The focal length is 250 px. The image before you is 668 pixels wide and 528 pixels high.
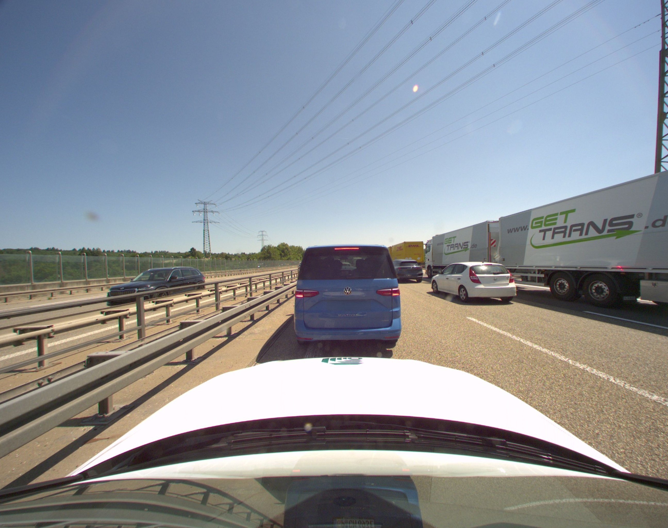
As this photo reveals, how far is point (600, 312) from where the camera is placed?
23.0ft

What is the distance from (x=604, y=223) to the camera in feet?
25.0

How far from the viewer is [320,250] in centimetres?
433

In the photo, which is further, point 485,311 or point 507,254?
point 507,254

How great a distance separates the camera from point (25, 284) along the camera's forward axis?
18699 millimetres

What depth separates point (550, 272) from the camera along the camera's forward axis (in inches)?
405

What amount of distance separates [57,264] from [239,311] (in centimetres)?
2732

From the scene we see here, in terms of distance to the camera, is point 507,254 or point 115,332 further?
point 507,254

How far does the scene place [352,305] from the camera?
4.14 metres

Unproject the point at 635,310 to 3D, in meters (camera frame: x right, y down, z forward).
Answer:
(8.54, 1.35, 7.19)

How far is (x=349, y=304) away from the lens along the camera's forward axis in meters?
4.15

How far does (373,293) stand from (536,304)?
7.52 metres

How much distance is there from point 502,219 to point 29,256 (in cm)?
3263

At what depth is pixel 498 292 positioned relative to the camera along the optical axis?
865cm

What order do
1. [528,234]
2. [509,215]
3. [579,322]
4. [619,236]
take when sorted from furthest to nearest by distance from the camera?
[509,215] → [528,234] → [619,236] → [579,322]

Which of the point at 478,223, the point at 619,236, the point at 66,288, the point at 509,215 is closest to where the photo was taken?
the point at 619,236

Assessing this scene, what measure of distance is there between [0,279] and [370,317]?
27.4 metres

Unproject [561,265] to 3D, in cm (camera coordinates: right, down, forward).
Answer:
(810, 11, 908)

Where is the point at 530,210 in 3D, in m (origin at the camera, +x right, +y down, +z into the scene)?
(8.09, -2.15, 10.52)

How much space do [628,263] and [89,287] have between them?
33.8 m

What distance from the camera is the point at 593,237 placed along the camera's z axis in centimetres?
794

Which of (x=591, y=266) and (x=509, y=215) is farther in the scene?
(x=509, y=215)

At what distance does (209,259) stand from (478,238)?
44198 mm
